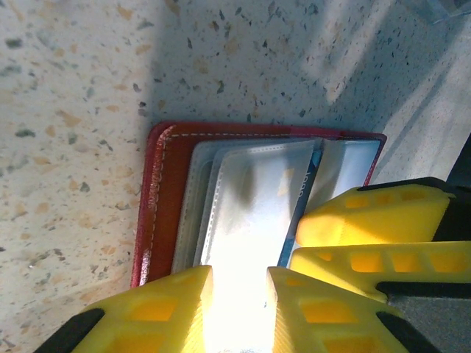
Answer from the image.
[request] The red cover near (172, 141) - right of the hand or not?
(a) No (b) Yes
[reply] a
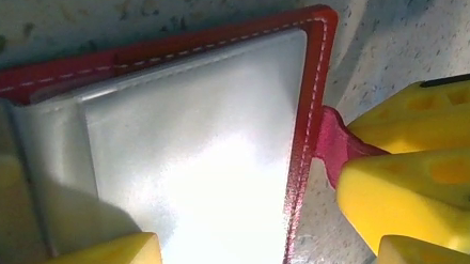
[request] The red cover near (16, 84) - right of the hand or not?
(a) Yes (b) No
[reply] b
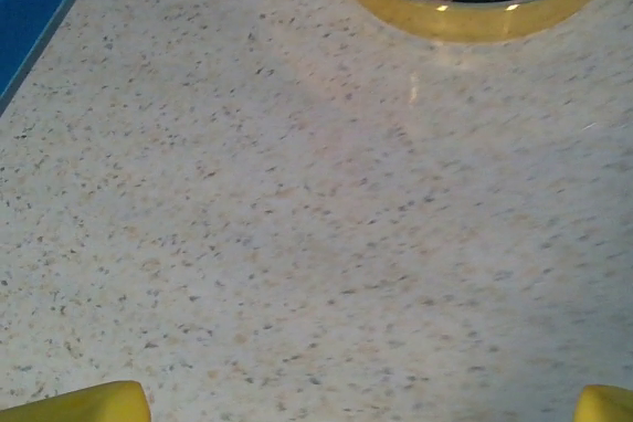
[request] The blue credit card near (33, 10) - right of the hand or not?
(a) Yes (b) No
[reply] b
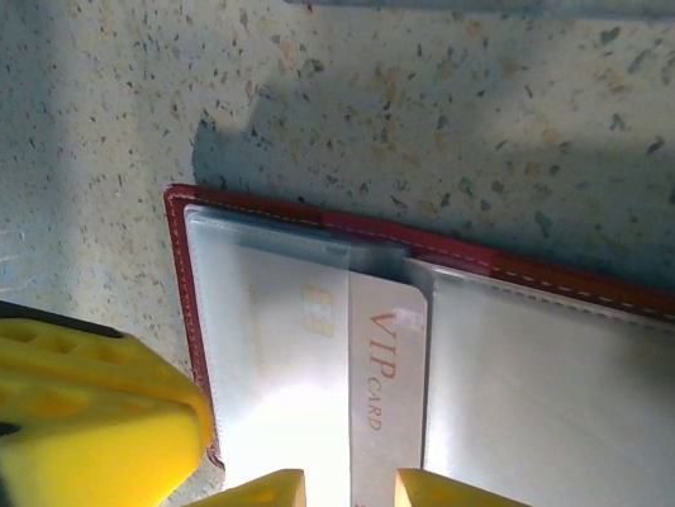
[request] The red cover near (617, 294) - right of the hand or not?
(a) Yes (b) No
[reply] a
